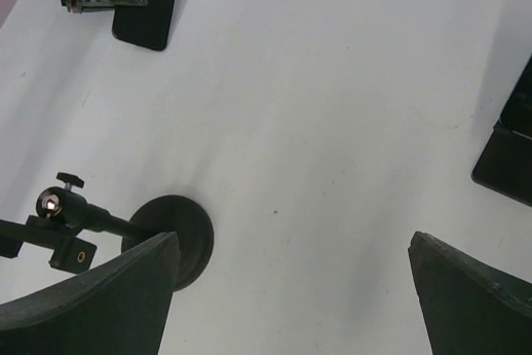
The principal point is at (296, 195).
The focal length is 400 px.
In the camera's frame, with x forward, y left, z up, what is the (x, y, z) position of the small round black disc in centimeters?
(47.0, 15.2, -2.2)

